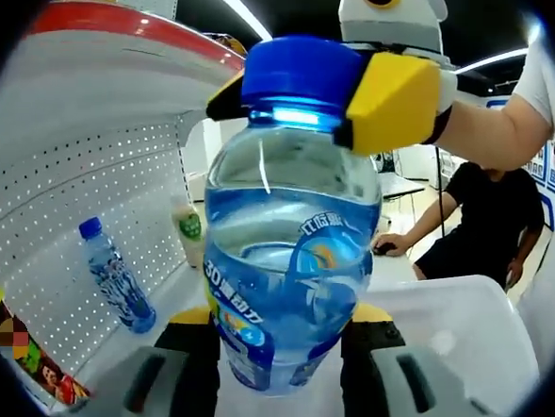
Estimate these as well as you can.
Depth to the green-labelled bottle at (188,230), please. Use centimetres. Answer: approximately 39.1 cm
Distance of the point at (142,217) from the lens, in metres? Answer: approximately 0.369 m
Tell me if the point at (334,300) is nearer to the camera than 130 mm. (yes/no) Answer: yes
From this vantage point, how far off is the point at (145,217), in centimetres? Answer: approximately 37.5 cm
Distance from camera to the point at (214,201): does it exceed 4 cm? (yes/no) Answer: yes
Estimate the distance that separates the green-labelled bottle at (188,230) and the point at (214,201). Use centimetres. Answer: approximately 37.1 cm
